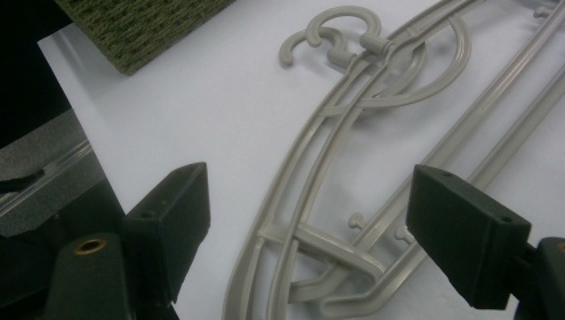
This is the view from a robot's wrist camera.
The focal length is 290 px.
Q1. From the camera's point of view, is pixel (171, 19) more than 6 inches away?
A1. Yes

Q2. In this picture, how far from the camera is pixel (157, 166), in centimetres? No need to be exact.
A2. 25 centimetres.

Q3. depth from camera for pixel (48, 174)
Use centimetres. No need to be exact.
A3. I'd say 117 centimetres.

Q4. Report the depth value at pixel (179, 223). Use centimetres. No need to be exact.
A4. Roughly 7 centimetres.

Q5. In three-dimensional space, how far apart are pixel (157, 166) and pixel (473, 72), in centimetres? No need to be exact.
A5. Straight line: 27 centimetres.

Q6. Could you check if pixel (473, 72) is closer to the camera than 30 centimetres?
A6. Yes

